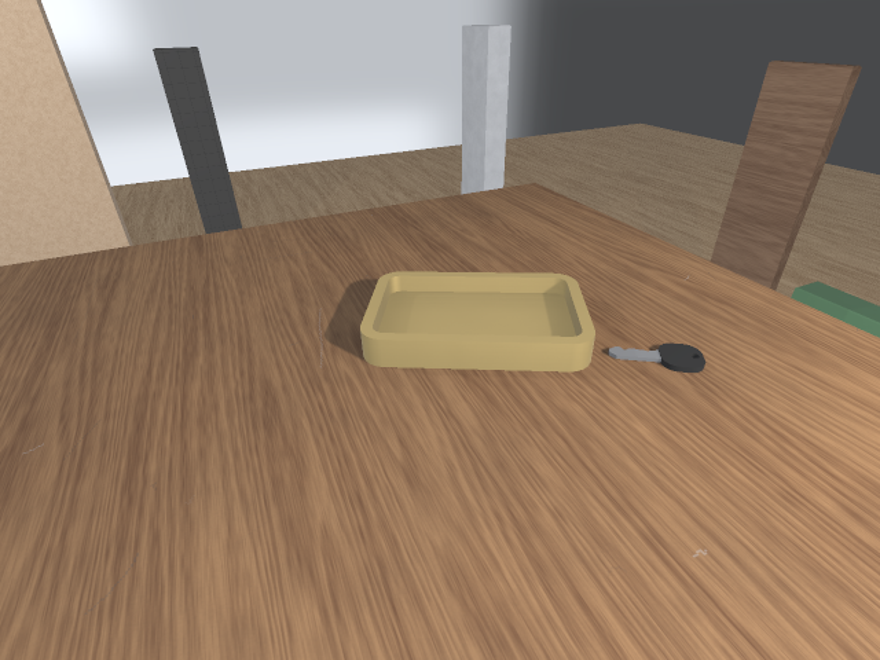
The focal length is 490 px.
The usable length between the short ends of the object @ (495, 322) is 9.8 centimetres.
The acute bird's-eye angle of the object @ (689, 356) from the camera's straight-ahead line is 80°.
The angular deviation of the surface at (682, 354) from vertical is 90°.
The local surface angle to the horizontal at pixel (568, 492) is 0°.
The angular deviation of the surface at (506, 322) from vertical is 90°.
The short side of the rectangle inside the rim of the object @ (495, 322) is 6.0 centimetres.
